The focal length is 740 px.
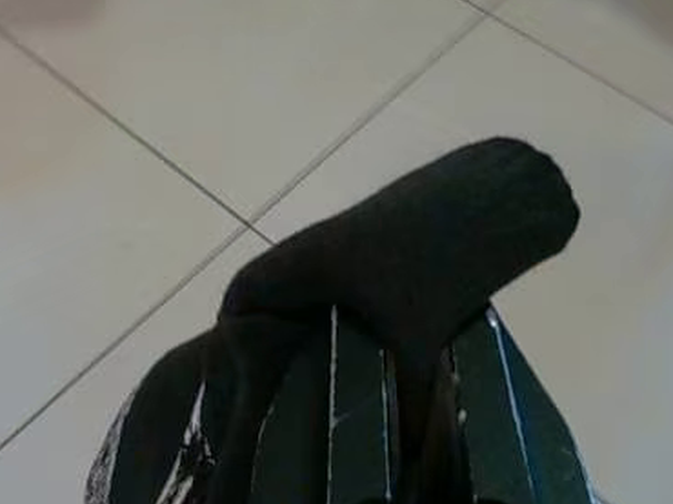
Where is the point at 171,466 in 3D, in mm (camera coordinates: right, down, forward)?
(-20, 26, 93)

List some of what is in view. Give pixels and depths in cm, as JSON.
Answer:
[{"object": "cloth", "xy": [384, 253], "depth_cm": 8.6}]

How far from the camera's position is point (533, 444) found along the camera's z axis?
73 mm

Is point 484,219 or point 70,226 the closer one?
point 484,219

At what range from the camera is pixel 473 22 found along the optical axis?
3.760ft

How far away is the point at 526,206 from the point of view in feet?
0.30

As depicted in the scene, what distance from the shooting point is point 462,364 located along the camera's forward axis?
79 millimetres

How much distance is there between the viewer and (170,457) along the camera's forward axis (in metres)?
0.09

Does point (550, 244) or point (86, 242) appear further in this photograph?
point (86, 242)

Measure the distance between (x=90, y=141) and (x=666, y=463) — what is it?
789 mm

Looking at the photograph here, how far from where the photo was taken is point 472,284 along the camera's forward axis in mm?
86

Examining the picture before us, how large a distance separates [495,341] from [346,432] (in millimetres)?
21

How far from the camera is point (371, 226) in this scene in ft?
0.29

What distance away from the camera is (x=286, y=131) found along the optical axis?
99.5cm

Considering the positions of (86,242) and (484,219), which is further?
(86,242)

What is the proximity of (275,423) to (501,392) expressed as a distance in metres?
0.02

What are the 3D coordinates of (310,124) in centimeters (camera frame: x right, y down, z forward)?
(-3.5, -17.5, 100.6)

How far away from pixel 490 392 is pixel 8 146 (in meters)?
0.98
